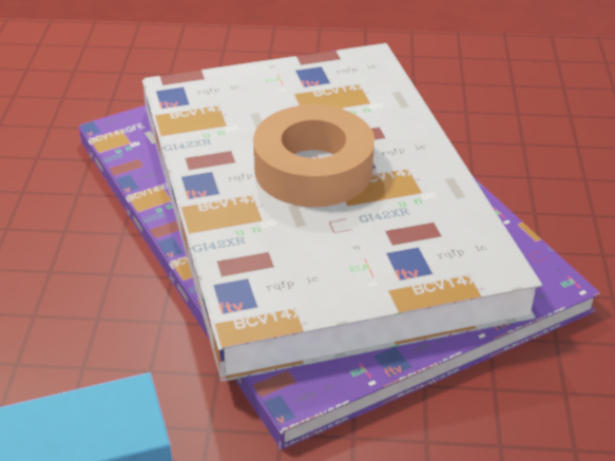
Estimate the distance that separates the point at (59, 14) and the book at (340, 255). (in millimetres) 1833
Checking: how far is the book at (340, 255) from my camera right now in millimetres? 461
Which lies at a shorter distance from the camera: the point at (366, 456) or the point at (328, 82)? point at (366, 456)
